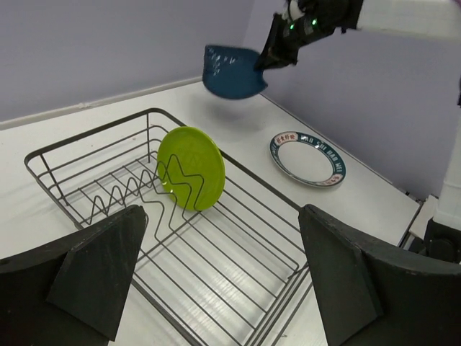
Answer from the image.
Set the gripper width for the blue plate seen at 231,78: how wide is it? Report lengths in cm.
14.3 centimetres
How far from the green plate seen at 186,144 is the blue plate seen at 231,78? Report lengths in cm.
26.0 centimetres
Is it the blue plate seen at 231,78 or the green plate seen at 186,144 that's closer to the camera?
The green plate
